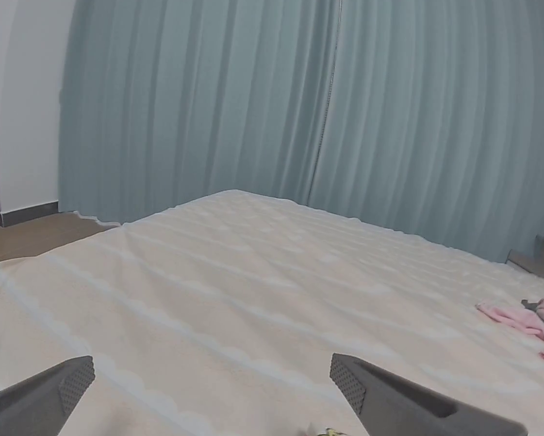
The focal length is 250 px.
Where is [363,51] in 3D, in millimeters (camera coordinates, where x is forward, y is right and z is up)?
(1082, 463, 775)

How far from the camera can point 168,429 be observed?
114 millimetres

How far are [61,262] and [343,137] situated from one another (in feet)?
3.90

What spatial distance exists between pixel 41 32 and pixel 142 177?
46.81 inches

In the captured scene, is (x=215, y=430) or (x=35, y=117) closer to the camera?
(x=215, y=430)

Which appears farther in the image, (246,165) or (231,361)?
(246,165)

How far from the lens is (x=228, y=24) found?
110.1 cm

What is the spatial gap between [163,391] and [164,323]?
0.08 meters

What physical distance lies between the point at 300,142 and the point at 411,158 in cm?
53.9

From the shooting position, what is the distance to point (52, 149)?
1268 millimetres

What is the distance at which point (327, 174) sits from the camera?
1214 mm

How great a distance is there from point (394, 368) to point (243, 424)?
0.545ft

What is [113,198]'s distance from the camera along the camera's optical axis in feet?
4.54

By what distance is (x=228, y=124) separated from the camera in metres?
1.22

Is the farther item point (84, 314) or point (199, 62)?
point (199, 62)

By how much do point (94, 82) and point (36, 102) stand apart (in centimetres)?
41.0

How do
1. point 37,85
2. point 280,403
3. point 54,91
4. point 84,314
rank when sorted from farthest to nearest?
point 54,91, point 37,85, point 84,314, point 280,403

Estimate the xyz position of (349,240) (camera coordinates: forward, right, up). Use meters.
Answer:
(0.656, 0.201, -0.057)

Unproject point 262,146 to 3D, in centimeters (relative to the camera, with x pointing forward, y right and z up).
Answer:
(122.2, -3.8, 35.0)

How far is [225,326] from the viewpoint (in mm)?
230

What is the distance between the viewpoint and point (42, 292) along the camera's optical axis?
18.2 centimetres

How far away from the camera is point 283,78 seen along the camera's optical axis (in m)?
1.14

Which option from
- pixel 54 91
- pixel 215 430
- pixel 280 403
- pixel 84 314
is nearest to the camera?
pixel 215 430
